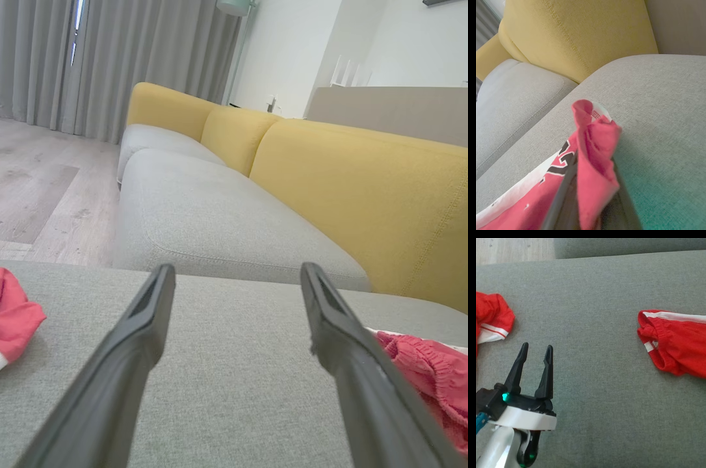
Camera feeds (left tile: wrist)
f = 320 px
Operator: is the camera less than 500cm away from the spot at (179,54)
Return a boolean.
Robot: true
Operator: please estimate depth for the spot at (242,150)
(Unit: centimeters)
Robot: 174.7cm
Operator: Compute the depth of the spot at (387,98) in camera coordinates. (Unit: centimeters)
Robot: 130.6cm
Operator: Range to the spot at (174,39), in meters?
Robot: 3.160m
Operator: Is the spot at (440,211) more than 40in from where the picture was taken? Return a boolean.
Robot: false
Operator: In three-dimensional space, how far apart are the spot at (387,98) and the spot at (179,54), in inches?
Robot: 101.0in
